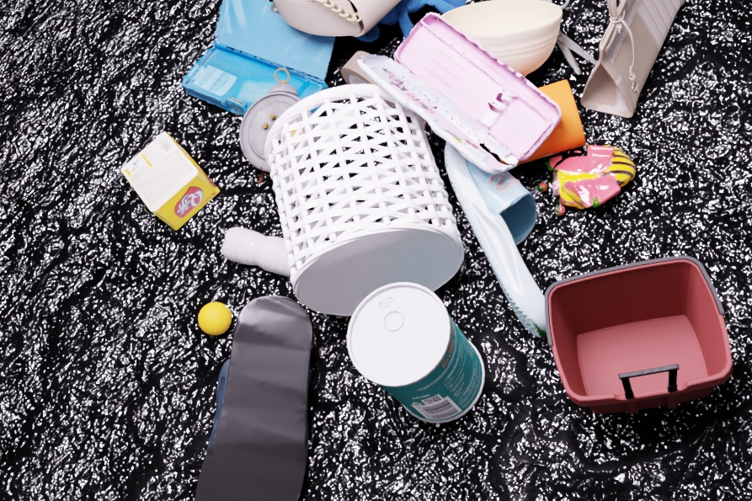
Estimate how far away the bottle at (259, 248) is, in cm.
95.3
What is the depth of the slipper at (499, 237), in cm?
82.9
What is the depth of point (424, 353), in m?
0.720
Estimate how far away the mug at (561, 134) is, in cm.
90.1
